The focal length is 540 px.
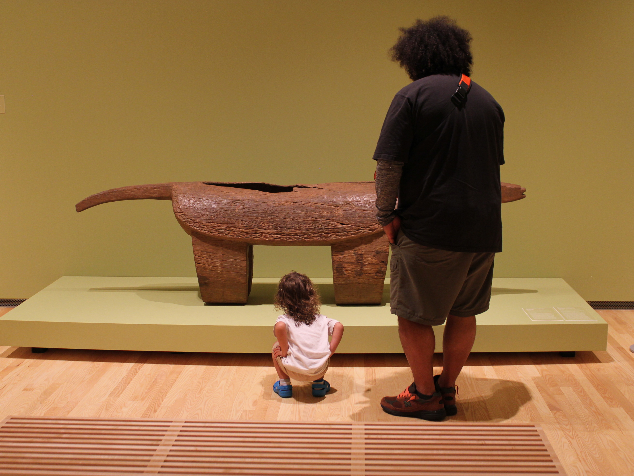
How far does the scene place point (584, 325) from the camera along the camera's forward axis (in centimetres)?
290

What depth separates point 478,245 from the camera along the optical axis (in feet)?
6.66

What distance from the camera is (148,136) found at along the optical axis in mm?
3762

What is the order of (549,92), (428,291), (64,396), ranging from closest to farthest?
1. (428,291)
2. (64,396)
3. (549,92)

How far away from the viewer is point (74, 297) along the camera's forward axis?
338cm

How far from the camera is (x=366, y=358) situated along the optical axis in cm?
299

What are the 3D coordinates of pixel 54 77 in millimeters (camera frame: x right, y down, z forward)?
(-1787, -1092, 3704)

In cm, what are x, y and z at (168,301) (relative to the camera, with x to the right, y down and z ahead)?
(-90, 38, 328)

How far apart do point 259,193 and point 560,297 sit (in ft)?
6.38

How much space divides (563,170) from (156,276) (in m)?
2.97

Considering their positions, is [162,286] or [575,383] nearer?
[575,383]

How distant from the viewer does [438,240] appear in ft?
6.58

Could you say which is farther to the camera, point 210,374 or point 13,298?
point 13,298

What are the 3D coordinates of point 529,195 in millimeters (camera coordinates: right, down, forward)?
(1472, -292, 3761)

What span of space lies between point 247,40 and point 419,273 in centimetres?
228

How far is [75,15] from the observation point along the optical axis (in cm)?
363

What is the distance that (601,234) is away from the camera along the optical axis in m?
3.79

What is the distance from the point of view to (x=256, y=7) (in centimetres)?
359

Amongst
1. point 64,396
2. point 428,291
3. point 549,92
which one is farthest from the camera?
point 549,92

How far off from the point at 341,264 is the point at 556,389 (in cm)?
125

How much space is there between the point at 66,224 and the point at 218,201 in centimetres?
152

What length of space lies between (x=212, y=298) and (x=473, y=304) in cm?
158
